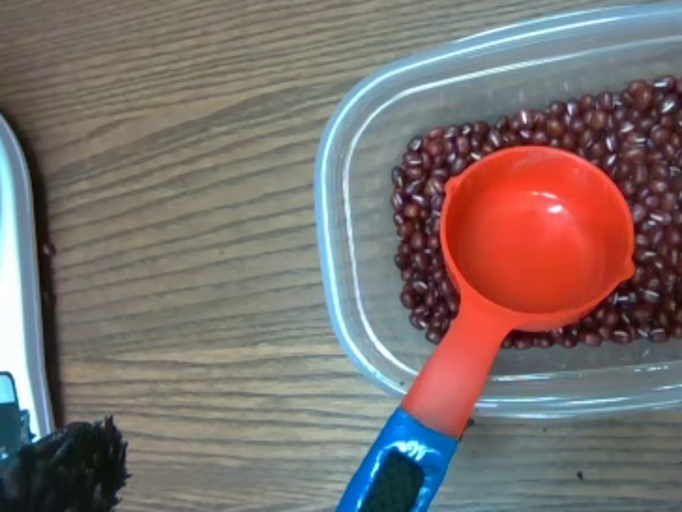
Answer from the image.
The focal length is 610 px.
Find the left/right offset of the orange scoop relative to the tips of the gripper. (in inches) Reply in plain English.
Answer: Probably 1.6 inches to the right.
Which way is the bowl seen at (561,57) from the fingertips, left or right, and how far? (in inches) Reply in plain English.
Answer: About 1.7 inches to the right.
Along the tool's pointing axis, how far past the tip is the bowl? (in inches) Reply in plain English.
Answer: About 5.0 inches.
Report the distance the orange scoop lies ahead of the fingertips along the gripper's heading. (in inches) Reply in plain English.
Answer: 5.1 inches from the fingertips.
